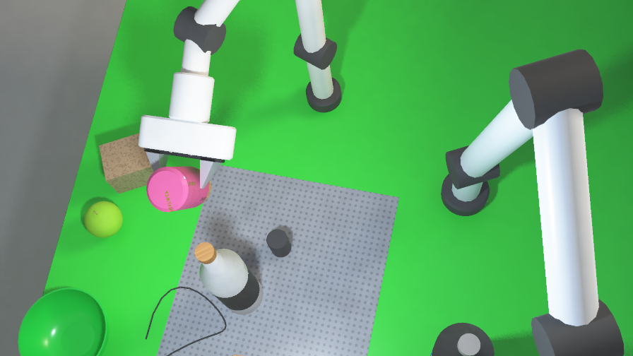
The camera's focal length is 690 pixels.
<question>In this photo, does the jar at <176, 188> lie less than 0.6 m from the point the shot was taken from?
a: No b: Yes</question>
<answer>a</answer>
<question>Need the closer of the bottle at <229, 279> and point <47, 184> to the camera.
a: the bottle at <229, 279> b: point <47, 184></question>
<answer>a</answer>
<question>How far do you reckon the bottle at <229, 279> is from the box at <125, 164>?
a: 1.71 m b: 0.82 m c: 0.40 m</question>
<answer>c</answer>
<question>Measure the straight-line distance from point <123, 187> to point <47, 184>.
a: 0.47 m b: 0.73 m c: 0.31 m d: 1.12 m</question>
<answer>d</answer>
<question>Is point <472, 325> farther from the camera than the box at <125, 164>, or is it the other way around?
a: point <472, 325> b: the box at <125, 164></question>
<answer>b</answer>
